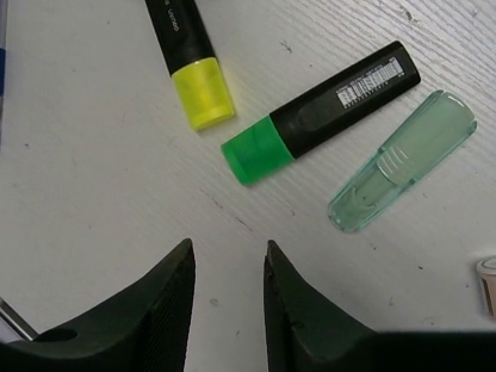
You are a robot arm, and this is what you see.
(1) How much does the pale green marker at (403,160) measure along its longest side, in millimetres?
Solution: Looks like 86 mm.
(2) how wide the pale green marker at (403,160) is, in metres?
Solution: Best guess: 0.025 m.
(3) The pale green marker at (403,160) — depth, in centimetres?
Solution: It's 22.7 cm away.
